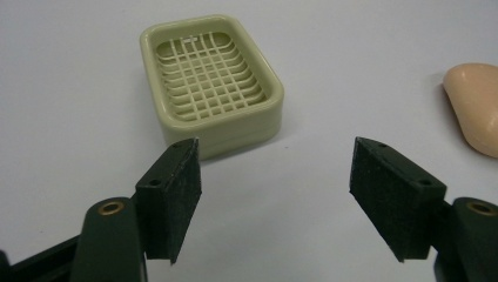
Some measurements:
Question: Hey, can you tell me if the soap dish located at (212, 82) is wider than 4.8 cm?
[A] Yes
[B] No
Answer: A

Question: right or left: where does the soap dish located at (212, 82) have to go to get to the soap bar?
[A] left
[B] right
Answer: B

